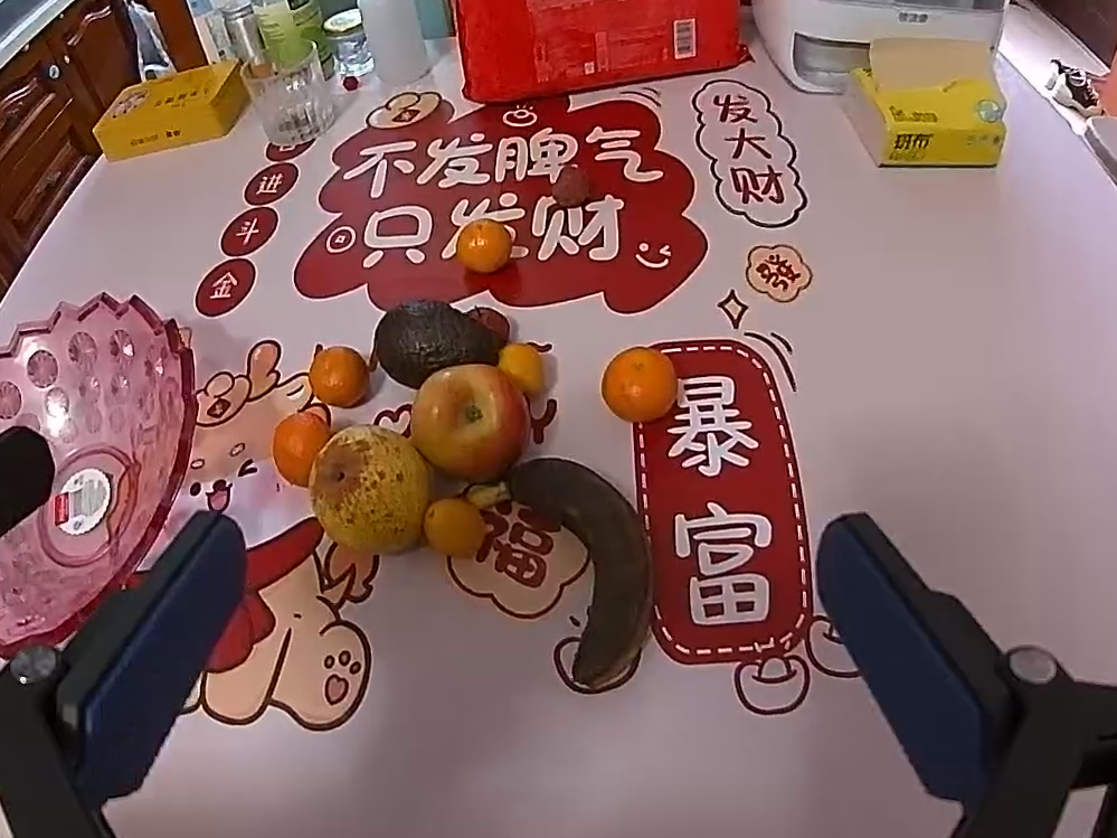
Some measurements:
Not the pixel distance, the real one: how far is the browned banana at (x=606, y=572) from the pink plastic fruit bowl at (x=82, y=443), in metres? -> About 0.401 m.
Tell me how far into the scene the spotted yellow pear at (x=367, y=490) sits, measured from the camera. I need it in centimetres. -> It's roughly 34.2 cm from the lens.
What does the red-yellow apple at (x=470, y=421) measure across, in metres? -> Around 0.065 m, I'd say.
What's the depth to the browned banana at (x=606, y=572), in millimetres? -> Roughly 334 mm.
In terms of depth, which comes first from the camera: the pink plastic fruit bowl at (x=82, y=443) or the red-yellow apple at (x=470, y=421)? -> That's the red-yellow apple.
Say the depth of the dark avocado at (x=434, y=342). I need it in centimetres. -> Roughly 41.4 cm.
